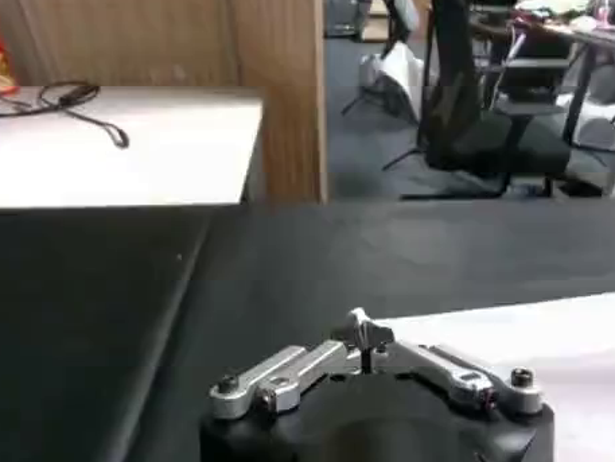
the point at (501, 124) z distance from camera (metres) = 1.499
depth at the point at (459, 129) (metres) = 1.547
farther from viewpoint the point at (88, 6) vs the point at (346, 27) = point at (346, 27)
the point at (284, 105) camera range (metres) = 1.066
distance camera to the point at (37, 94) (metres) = 1.049
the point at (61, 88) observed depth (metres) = 1.093
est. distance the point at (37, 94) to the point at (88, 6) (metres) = 0.273
